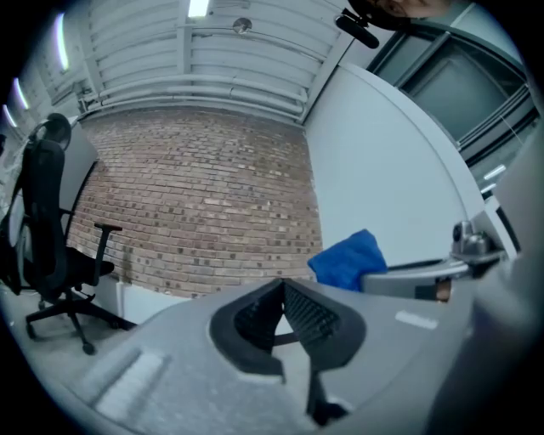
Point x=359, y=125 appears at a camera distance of 850 mm.
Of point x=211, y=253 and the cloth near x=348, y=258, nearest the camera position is the cloth near x=348, y=258.
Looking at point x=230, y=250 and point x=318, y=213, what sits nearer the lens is point x=230, y=250.
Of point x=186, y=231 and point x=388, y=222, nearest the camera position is point x=388, y=222.
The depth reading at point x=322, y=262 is 145 mm.
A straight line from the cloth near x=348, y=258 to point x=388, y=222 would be 788 mm long.
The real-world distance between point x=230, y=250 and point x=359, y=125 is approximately 1467 mm.
